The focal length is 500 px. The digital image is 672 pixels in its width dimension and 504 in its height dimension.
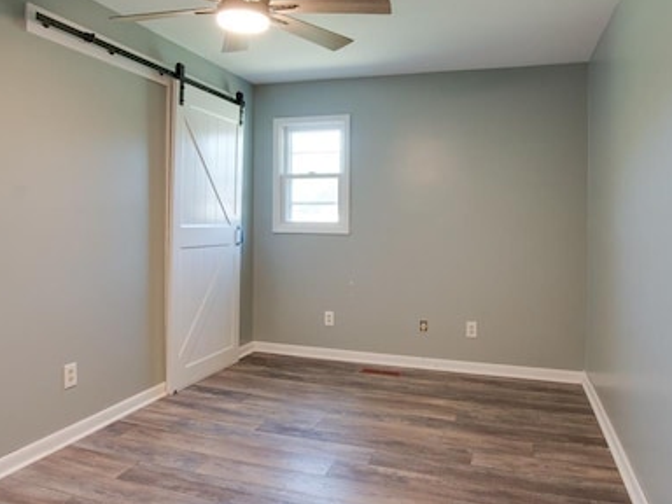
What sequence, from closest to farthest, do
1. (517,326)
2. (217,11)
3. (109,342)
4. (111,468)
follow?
(217,11), (111,468), (109,342), (517,326)

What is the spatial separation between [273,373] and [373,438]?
54.4 inches

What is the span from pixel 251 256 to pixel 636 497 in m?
3.40

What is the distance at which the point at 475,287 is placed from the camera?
410 cm

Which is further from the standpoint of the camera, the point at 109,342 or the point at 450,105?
the point at 450,105

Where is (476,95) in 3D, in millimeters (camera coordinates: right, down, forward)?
(1151, -1288, 3987)

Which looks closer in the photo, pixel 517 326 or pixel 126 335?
pixel 126 335

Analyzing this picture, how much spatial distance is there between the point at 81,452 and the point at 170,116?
211cm

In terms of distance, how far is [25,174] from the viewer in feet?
8.14

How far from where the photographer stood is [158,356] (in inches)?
138

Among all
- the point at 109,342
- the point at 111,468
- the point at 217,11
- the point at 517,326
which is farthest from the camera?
the point at 517,326

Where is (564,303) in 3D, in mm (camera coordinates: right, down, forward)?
(1783, 391, 3896)

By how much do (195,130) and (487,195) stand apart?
7.66 ft

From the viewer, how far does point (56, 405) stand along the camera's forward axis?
277 centimetres

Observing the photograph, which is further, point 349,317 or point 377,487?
point 349,317

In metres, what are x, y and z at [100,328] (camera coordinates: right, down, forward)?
(-1.39, 0.44, 3.02)

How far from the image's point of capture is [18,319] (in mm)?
2522

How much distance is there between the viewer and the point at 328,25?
121 inches

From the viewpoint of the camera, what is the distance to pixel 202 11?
6.99ft

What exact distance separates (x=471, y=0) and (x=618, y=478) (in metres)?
2.58

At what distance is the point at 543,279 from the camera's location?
393cm

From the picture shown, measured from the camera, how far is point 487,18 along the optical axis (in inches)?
115

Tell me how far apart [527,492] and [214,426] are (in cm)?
176
